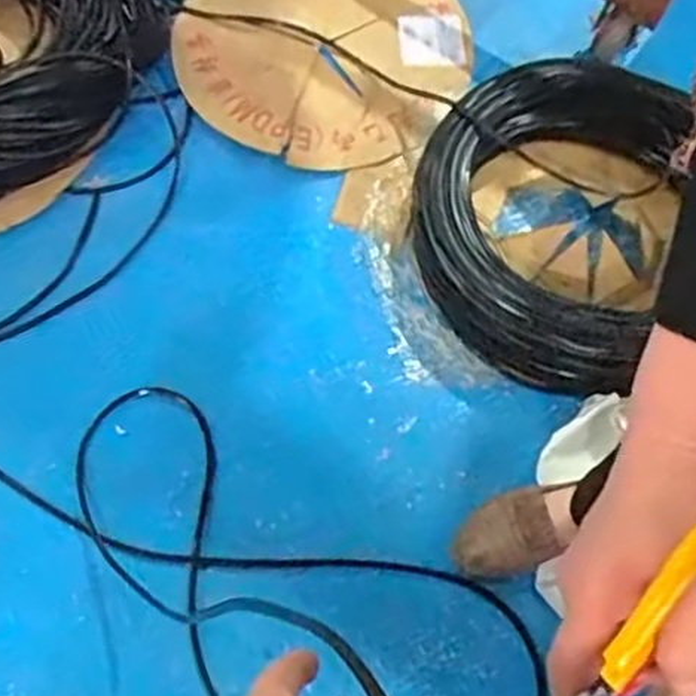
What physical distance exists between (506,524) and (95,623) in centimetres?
50.0

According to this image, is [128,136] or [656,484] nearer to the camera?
[656,484]

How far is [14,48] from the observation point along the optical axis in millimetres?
1297

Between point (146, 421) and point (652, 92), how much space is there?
83.1 centimetres

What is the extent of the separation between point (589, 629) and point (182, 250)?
37.06 inches

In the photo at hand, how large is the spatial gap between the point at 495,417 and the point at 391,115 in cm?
49.0

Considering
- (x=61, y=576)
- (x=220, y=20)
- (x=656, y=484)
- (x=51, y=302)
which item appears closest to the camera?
(x=656, y=484)

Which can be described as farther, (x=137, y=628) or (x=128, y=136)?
(x=128, y=136)

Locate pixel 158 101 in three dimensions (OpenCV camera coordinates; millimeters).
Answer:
(-287, -372, 1259)

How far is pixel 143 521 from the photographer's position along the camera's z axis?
1.038 meters

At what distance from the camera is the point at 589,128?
122.0 centimetres

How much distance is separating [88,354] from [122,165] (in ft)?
0.965

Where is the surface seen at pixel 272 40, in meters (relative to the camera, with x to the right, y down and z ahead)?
(-0.118, -0.481, 1.305)

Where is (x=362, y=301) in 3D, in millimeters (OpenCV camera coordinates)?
(18, -66, 1168)

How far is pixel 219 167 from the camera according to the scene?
124.5 cm

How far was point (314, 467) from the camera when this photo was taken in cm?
108.3

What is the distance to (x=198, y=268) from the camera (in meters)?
1.190

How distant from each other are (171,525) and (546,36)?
91.4 cm

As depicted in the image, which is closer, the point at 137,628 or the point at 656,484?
the point at 656,484

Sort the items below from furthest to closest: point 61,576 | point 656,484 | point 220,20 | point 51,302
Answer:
point 220,20, point 51,302, point 61,576, point 656,484

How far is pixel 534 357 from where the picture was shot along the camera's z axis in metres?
1.092

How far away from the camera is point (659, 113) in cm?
120.2

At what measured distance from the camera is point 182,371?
3.678 ft
